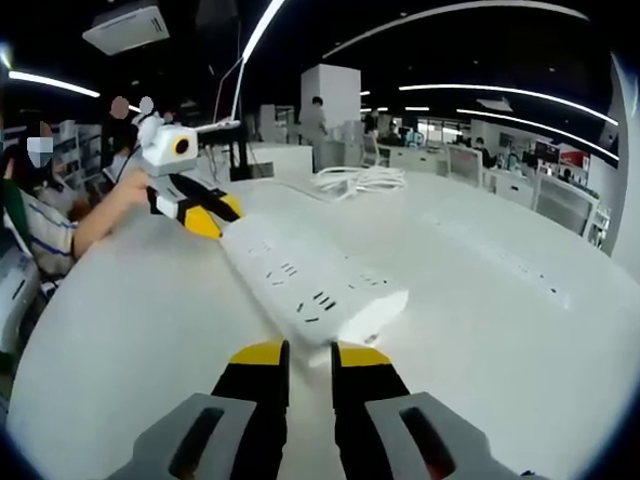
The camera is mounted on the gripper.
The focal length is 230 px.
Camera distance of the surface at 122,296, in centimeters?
It's roughly 16.3 centimeters from the lens.
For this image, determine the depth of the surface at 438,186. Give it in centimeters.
Roughly 66.5 centimeters.
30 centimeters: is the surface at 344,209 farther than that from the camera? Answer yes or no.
Yes.
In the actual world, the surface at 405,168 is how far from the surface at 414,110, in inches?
119.5 inches or so.
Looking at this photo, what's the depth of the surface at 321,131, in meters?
Somewhere near 4.287 meters.
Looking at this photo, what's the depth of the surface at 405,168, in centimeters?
About 274.8 centimeters from the camera.
